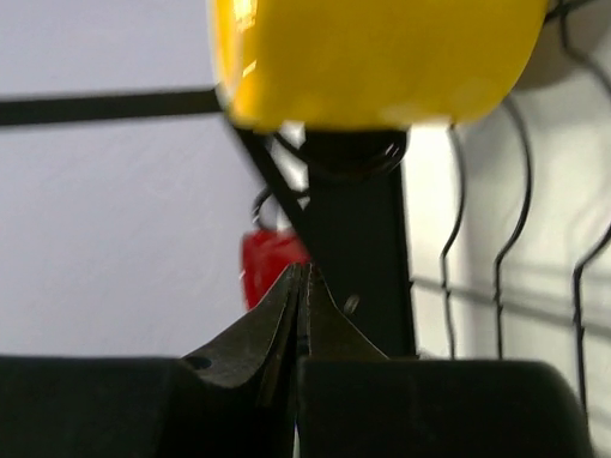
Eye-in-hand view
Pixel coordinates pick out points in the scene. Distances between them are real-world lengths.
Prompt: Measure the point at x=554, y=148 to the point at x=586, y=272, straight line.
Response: approx. 1.7 inches

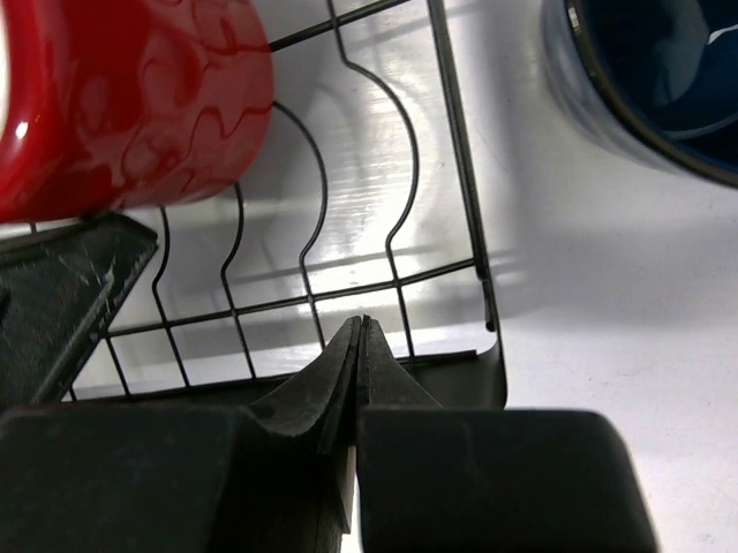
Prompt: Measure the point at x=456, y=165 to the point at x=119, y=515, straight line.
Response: approx. 6.4 inches

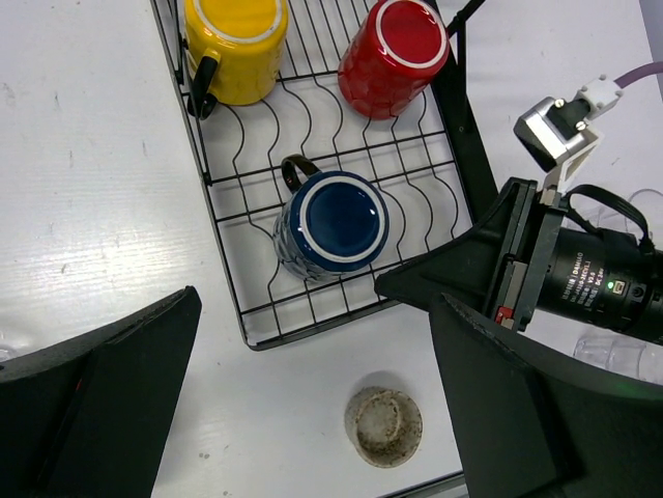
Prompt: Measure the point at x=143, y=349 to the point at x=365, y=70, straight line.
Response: approx. 13.8 inches

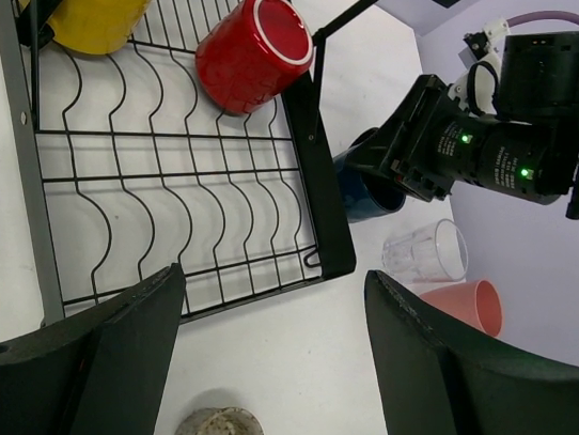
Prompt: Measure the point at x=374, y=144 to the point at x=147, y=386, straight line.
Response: approx. 13.9 inches

